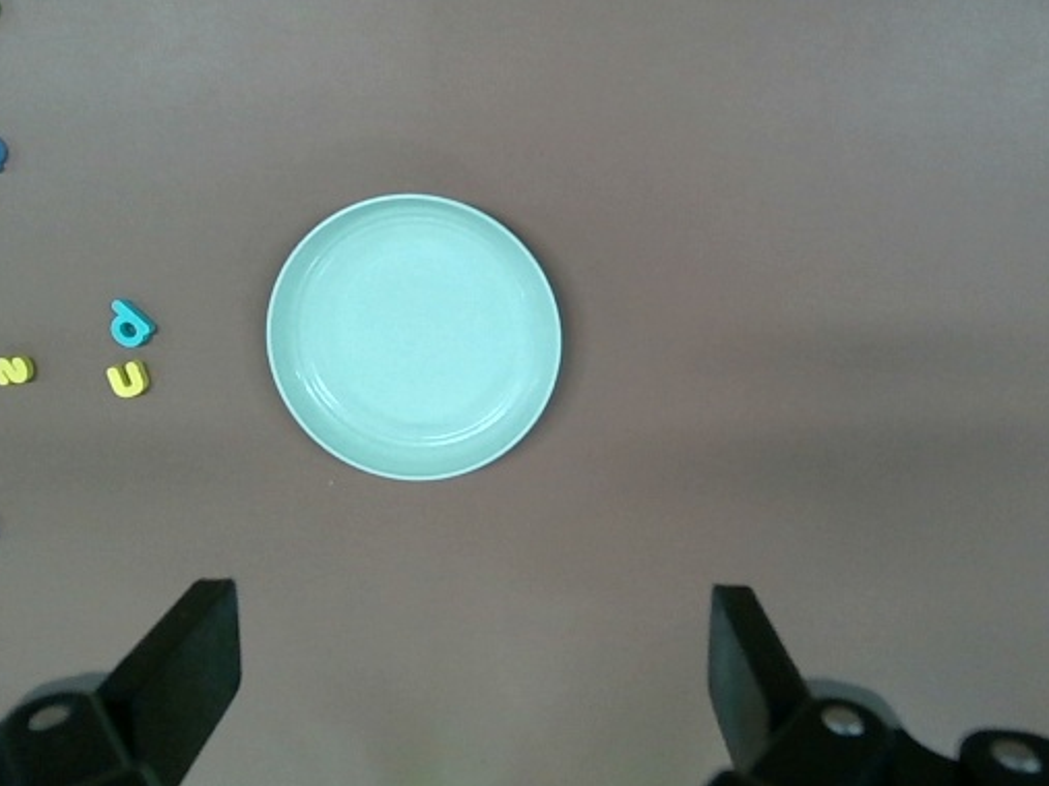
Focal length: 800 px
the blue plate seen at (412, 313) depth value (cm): 56
